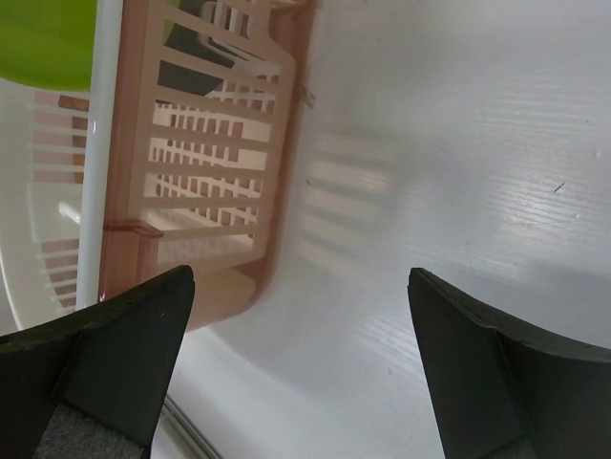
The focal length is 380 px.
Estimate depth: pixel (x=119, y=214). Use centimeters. ~20.3 cm.
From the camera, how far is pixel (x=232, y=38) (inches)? ~9.5 in.
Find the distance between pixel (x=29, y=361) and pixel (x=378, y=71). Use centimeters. ~26.2 cm.
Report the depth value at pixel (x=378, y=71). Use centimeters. ~26.7 cm.
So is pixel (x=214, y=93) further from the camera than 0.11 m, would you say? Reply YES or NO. YES.
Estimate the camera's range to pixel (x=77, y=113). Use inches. ~17.4 in.
